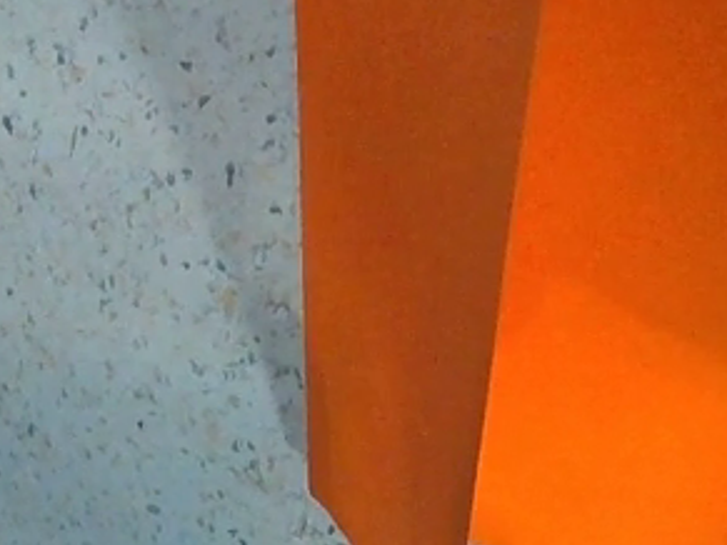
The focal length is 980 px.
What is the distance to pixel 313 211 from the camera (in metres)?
0.171

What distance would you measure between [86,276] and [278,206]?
6.4cm

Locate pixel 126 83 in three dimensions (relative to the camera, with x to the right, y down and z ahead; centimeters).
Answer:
(-4.6, -3.7, 20.2)

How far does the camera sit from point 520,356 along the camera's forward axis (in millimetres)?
147

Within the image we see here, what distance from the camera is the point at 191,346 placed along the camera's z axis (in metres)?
0.203

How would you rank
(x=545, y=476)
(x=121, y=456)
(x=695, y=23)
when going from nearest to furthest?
1. (x=695, y=23)
2. (x=545, y=476)
3. (x=121, y=456)

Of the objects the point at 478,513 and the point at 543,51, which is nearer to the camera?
the point at 543,51

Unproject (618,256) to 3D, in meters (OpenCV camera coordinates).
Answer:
(0.036, -0.002, 0.135)

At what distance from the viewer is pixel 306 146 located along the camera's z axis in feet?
0.563

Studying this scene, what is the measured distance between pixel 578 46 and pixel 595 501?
66 millimetres

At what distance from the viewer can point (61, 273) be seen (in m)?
0.229

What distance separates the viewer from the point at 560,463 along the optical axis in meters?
0.146

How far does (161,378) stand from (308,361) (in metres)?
0.047

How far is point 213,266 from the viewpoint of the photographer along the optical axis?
0.194 meters

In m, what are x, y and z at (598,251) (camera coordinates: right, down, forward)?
(0.033, -0.003, 0.137)

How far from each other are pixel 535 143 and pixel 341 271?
0.042 m

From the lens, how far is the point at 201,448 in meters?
0.206

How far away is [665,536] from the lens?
0.450 ft

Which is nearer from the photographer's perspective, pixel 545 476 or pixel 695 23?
pixel 695 23

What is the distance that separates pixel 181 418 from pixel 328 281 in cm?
5.9

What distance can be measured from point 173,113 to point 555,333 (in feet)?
0.298

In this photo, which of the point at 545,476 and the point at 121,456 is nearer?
the point at 545,476

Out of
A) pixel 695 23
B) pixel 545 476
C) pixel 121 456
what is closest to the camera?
pixel 695 23
